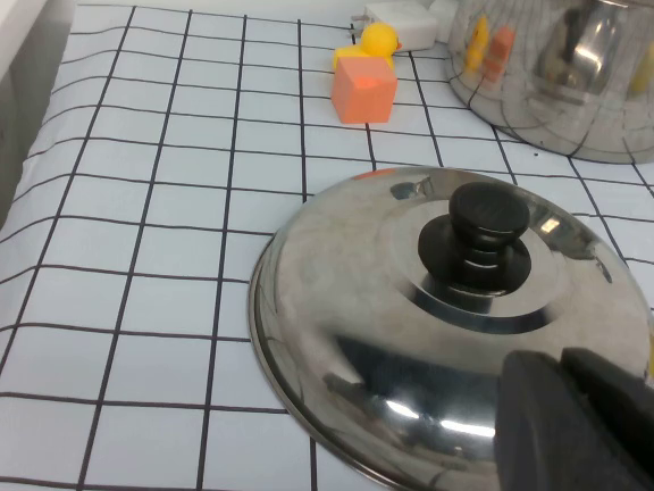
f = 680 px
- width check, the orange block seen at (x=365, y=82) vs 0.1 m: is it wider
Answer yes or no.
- no
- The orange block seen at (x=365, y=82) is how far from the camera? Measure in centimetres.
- It's about 48.2 cm away.
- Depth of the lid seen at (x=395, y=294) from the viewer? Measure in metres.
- About 0.310 m.
